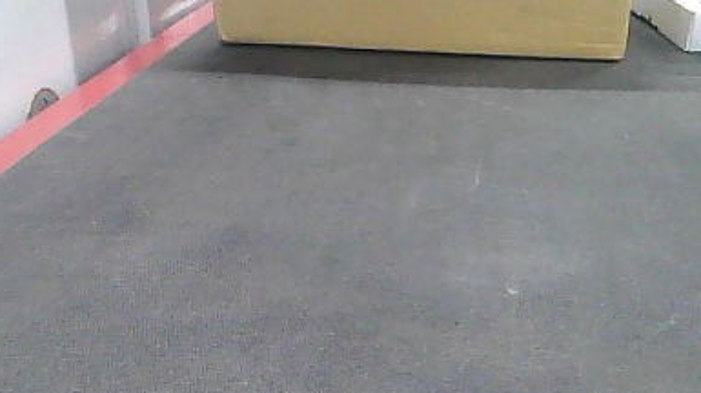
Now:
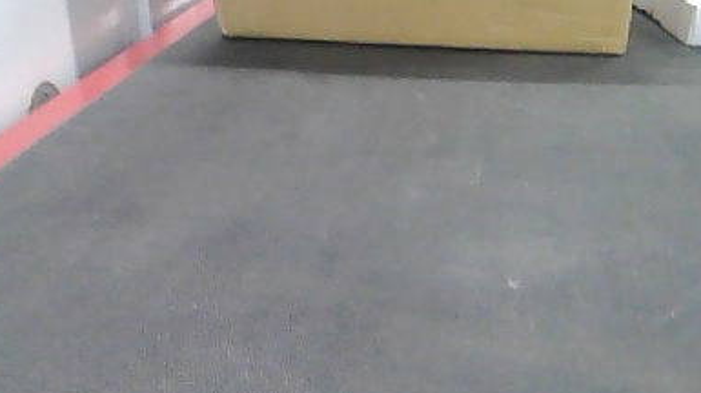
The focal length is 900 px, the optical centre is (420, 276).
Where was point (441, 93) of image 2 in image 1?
[440, 99]
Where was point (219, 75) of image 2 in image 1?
[218, 81]
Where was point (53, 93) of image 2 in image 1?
[52, 99]
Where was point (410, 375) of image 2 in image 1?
[409, 383]
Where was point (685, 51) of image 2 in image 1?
[683, 57]
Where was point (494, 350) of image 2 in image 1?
[493, 357]
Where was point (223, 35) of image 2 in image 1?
[221, 41]
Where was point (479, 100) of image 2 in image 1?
[478, 107]
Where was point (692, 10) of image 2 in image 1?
[690, 15]
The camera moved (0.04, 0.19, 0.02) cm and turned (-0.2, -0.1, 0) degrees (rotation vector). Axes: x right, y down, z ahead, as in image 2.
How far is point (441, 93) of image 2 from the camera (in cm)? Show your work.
Match in image 1: (440, 99)
Lens distortion: small
With the camera's turn undone = (440, 99) rotated by (0.2, 0.1, 0) degrees = (442, 96)
Shift in y = 96 − 93 = 3 px, too small to triangulate
Depth by eye ≈ 85.4 cm
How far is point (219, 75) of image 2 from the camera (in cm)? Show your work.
Match in image 1: (218, 81)
Lens distortion: small
With the camera's turn undone = (218, 81) rotated by (0.2, 0.1, 0) degrees = (219, 78)
Shift in y = 78 − 75 = 3 px, too small to triangulate
Depth by eye ≈ 89.9 cm
